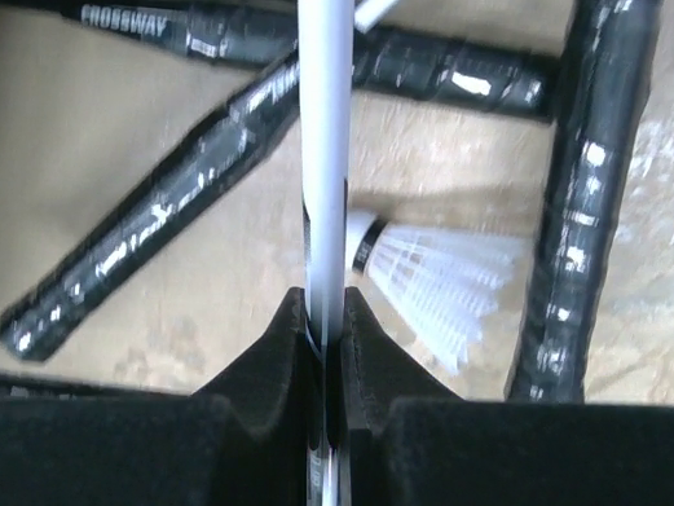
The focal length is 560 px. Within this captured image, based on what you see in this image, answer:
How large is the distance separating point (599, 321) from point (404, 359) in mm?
199

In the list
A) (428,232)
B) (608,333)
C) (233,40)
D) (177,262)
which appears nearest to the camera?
(233,40)

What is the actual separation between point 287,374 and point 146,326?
0.857 ft

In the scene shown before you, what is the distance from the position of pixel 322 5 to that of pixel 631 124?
5.50 inches

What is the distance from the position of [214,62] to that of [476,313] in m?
0.131

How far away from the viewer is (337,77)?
0.070 meters

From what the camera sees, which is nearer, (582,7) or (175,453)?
(175,453)

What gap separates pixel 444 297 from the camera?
21.8 centimetres

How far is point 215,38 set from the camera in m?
0.187

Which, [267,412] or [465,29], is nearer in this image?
[267,412]

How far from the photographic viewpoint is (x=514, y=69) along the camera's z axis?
0.612 feet

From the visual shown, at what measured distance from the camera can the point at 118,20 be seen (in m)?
0.190

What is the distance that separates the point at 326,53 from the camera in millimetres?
67

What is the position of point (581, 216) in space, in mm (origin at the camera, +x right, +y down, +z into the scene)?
(80, -12, 183)

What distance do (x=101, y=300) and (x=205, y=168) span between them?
84mm

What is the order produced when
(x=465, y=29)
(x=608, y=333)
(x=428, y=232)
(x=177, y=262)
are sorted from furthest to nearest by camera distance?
(x=177, y=262)
(x=608, y=333)
(x=428, y=232)
(x=465, y=29)

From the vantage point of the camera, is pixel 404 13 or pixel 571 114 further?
pixel 404 13

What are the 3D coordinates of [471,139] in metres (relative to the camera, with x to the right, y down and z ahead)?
(0.055, -0.047, 0.229)

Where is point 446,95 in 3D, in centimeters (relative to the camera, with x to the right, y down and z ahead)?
(3.7, -5.4, 19.0)

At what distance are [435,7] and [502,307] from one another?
13.9cm

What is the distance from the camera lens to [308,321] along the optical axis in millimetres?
114

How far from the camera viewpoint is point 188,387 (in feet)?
1.135

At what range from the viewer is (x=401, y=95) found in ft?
0.638
